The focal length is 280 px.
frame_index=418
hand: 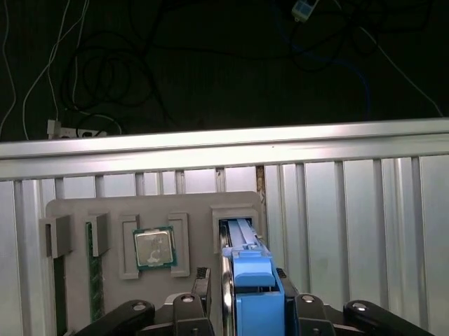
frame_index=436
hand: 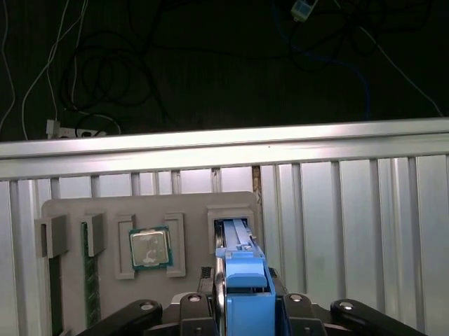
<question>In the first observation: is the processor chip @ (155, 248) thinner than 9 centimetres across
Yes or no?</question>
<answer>Yes.</answer>
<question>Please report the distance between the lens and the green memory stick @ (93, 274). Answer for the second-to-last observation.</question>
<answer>Approx. 24.7 centimetres.</answer>
